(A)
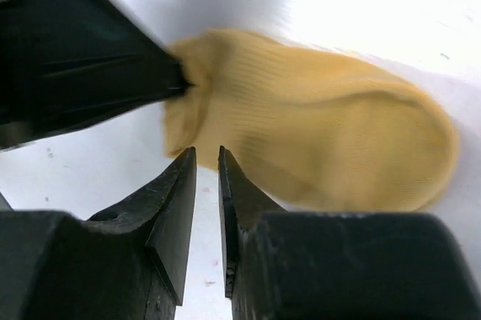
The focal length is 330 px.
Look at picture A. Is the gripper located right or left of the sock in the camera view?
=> Left.
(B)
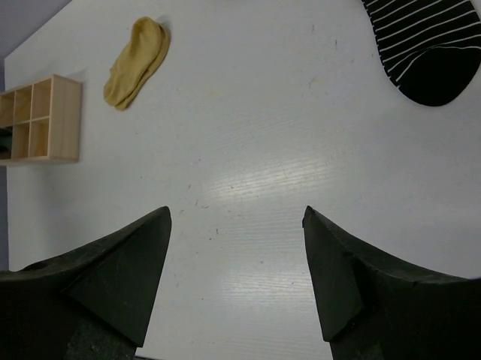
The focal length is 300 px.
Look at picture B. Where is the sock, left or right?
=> Left.
